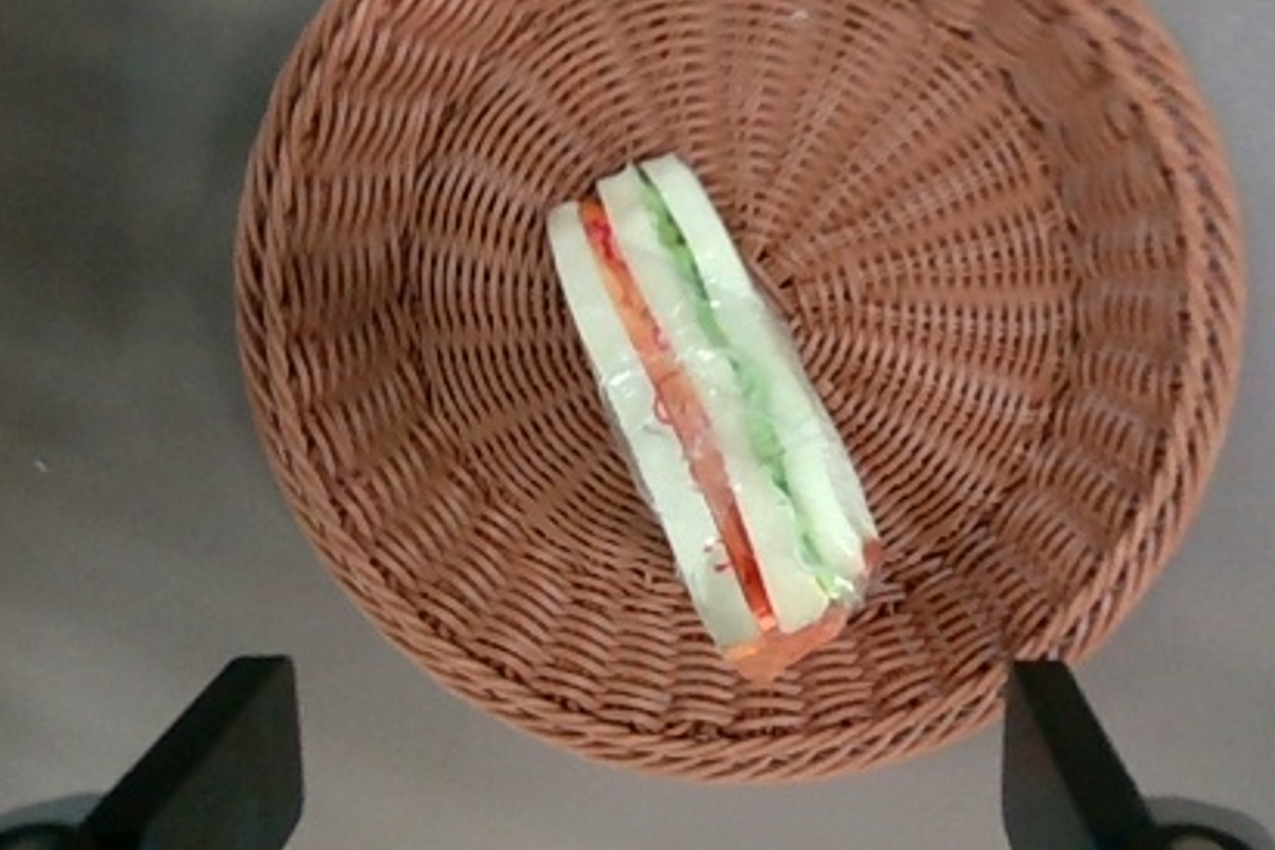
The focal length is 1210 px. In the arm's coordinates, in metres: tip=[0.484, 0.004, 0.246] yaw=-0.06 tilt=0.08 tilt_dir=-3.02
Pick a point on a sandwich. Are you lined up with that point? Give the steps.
Sandwich: pixel (702, 407)
Where the gripper would land: (748, 381)
Error right in the picture ≈ -0.013 m
Error up in the picture ≈ -0.006 m
Picture right, in the arm's axes = (cos(yaw), sin(yaw)) = (cos(-0.06), sin(-0.06)) = (0.998, -0.060)
Picture up, in the arm's axes = (-sin(yaw), cos(yaw)) = (0.060, 0.998)
Move = error right · picture right + error up · picture up = -0.013 · (0.998, -0.060) + (-0.006) · (0.060, 0.998) = (-0.013, -0.005) m
Target = tip + move = (0.484, 0.004) + (-0.013, -0.005) = (0.471, -0.001) m
Distance to move = √((-0.013)² + (-0.005)²) = 0.014 m
Lined up (within 0.02 m)? 0.014 < 0.02, so yes
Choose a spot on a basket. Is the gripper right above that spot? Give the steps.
Basket: pixel (1053, 153)
Where the gripper would land: (748, 381)
Error right in the picture ≈ 0.090 m
Error up in the picture ≈ 0.054 m
Picture right, in the arm's axes = (cos(yaw), sin(yaw)) = (cos(-0.06), sin(-0.06)) = (0.998, -0.060)
Picture up, in the arm's axes = (-sin(yaw), cos(yaw)) = (0.060, 0.998)
Move = error right · picture right + error up · picture up = 0.090 · (0.998, -0.060) + 0.054 · (0.060, 0.998) = (0.093, 0.048) m
Target = tip + move = (0.484, 0.004) + (0.093, 0.048) = (0.577, 0.052) m
Distance to move = √(0.093² + 0.048²) = 0.105 m
Lined up (within 0.02 m)? 0.105 ≥ 0.02, so no
